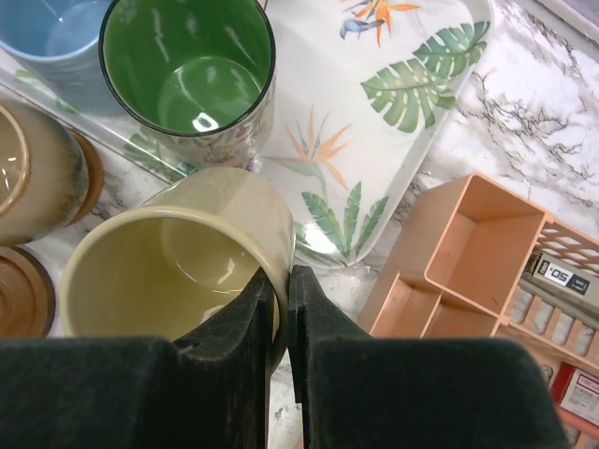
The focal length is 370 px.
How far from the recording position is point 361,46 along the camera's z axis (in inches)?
13.32

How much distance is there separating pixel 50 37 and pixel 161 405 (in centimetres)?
37.6

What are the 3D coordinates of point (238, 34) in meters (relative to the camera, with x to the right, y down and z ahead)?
(-0.044, -0.135, 0.257)

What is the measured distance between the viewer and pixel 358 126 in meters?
0.335

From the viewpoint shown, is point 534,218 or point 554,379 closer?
point 534,218

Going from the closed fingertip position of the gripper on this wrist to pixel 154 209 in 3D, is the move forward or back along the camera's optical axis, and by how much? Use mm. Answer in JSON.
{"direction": "back", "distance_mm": 33}

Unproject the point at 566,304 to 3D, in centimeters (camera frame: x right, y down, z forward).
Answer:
(24.2, 7.1, 33.2)

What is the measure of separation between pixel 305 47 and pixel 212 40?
9.0cm

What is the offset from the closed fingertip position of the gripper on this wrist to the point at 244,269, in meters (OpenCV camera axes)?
(-0.022, 0.004, 0.042)

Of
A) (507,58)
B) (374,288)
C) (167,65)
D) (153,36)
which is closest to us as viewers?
(153,36)

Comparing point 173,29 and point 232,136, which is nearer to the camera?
point 232,136

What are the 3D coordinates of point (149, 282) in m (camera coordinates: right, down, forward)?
(-0.070, 0.026, 0.170)

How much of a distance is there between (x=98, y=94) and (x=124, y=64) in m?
0.062

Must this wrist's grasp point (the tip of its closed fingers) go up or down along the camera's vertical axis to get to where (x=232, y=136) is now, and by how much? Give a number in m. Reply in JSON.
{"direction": "up", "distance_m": 0.075}

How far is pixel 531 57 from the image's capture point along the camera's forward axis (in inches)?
14.23

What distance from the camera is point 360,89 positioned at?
33.6 cm

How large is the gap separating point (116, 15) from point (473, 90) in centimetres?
30.8

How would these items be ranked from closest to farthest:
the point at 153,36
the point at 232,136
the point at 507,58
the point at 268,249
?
the point at 268,249 → the point at 232,136 → the point at 153,36 → the point at 507,58

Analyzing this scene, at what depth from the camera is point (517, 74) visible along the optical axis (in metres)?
0.359

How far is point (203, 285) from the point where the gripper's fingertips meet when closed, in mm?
62

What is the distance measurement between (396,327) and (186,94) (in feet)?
0.879

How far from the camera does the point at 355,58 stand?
0.337m

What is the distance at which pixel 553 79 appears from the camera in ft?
1.189

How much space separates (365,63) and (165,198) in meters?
0.271

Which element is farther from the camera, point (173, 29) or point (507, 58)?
point (507, 58)

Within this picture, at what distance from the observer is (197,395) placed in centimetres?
3.7

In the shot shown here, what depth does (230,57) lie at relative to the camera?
0.302 metres
